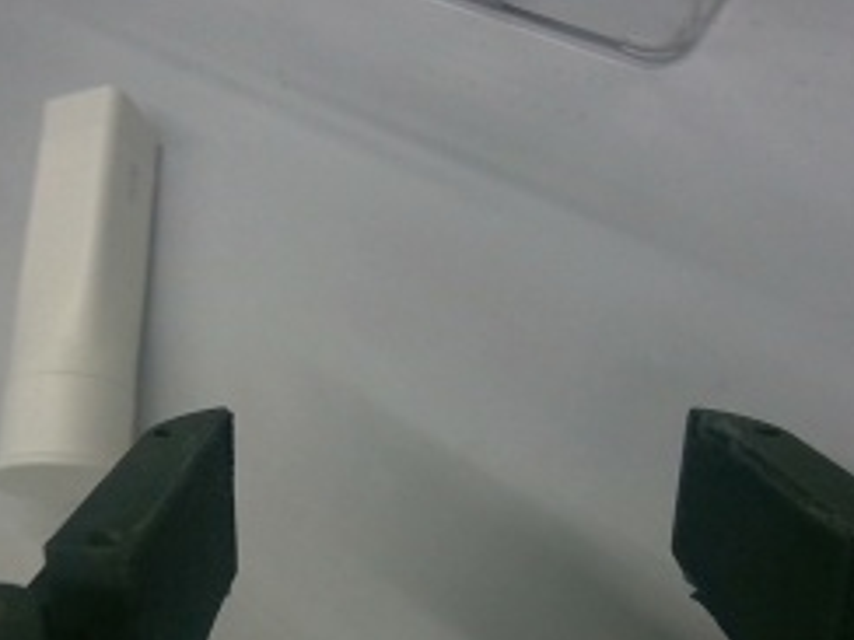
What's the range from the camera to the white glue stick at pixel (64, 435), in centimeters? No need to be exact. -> About 14 centimeters
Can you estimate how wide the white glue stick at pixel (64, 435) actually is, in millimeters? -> About 23 millimeters
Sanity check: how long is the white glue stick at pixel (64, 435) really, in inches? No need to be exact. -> About 4 inches
